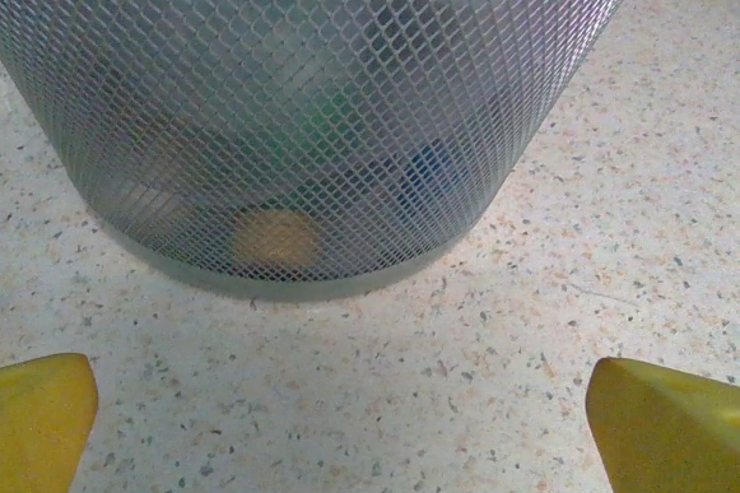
[request] Along the gripper frame's vertical axis, how far is the bin located at column 308, row 89 from where the gripper points? (in centimeters) Round it. Don't use digits.
[reply] up by five centimetres
[request] Tool tip moves 7 centimetres along its heading. Still short of the bin located at column 308, row 89 afterwards? Write 1 for yes and 0 for no.
[reply] 0
